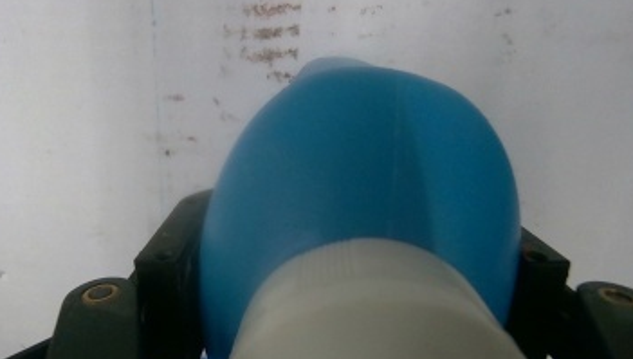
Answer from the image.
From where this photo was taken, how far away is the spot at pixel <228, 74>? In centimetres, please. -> The camera is 20.9 cm from the spot at pixel <228, 74>.
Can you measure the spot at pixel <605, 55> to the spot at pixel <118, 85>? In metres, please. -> Best guess: 0.258 m.
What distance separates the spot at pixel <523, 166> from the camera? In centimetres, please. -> The depth is 22.7 cm.
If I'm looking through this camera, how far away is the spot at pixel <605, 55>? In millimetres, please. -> Maybe 213 mm.
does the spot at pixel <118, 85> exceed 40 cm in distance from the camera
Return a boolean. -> False
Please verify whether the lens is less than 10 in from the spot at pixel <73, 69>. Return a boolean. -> True
